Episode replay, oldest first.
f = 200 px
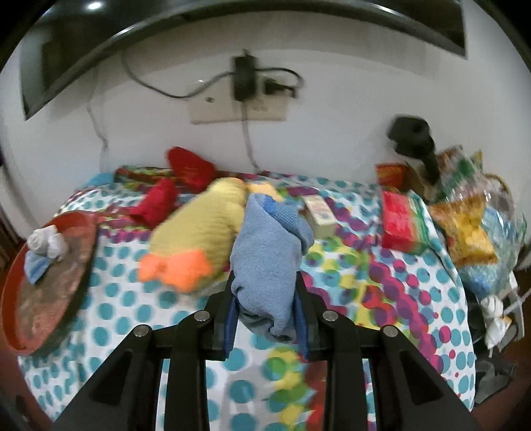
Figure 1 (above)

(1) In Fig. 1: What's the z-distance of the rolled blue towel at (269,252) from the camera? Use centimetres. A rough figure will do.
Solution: From the lens, the rolled blue towel at (269,252) is about 10 cm away.
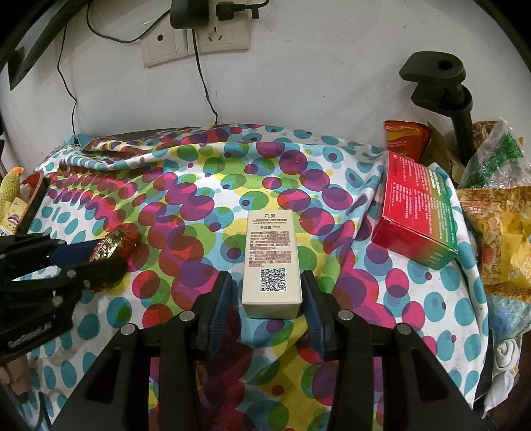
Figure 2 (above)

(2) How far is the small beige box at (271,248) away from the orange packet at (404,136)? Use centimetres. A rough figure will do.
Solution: A straight line from the small beige box at (271,248) to the orange packet at (404,136) would be 26 cm long.
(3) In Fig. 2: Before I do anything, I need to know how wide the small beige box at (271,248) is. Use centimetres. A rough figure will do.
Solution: Edge to edge, the small beige box at (271,248) spans 3 cm.
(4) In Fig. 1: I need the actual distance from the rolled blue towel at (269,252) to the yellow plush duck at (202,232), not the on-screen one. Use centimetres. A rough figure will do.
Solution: The direct distance between the rolled blue towel at (269,252) and the yellow plush duck at (202,232) works out to 11 cm.
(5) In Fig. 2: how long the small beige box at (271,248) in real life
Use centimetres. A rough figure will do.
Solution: A ruler laid along the small beige box at (271,248) would read about 6 cm.
